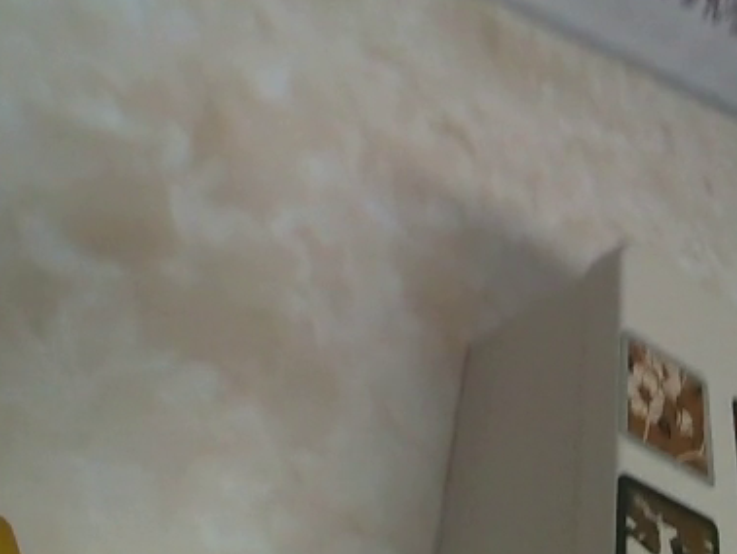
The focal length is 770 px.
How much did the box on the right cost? The photo doesn't show what the box cost, so I can't tell.
is the camera less than 40 cm away from the cream box at column 535, row 549 Yes
I need to know which is nearer the camera, the spot at column 607, row 361 or the spot at column 427, row 79. Reply in plain English. That's the spot at column 607, row 361.
I need to know which is nearer the camera, the spot at column 572, row 135 or the spot at column 28, row 174. Reply in plain English. Going with the spot at column 28, row 174.
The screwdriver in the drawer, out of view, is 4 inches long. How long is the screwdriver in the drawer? The screwdriver in the drawer is 4 inches long.
Estimate the distance from the camera to the spot at column 445, row 77. Reply in plain English. It's 39.3 cm away.
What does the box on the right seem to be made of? Thin card or cardboard
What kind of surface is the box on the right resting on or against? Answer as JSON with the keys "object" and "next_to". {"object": "box", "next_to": "mottled beige and white surface"}
